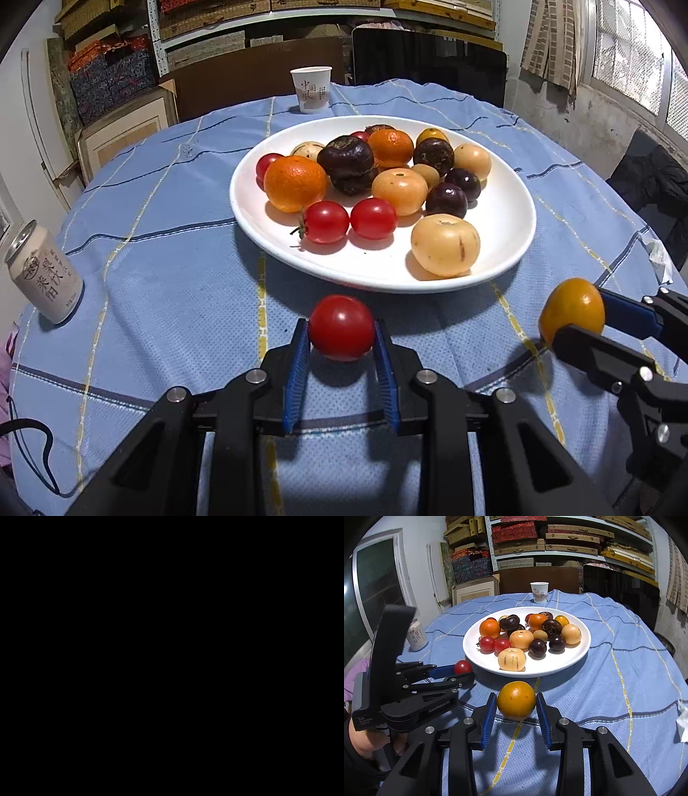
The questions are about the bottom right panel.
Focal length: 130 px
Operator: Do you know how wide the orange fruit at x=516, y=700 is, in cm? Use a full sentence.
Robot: To grasp the orange fruit at x=516, y=700, the gripper must open about 3.5 cm.
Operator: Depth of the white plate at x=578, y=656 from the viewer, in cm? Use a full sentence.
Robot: The white plate at x=578, y=656 appears at a camera distance of 18.0 cm.
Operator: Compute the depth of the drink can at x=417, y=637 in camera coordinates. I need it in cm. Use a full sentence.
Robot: Measured from the camera, the drink can at x=417, y=637 is 31.3 cm away.
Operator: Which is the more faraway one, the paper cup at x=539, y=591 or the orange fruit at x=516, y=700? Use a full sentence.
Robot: Between the paper cup at x=539, y=591 and the orange fruit at x=516, y=700, the more distant from the lens is the paper cup.
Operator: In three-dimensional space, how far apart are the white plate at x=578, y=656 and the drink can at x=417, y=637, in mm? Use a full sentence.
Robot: The actual distance between the white plate at x=578, y=656 and the drink can at x=417, y=637 is close to 419 mm.
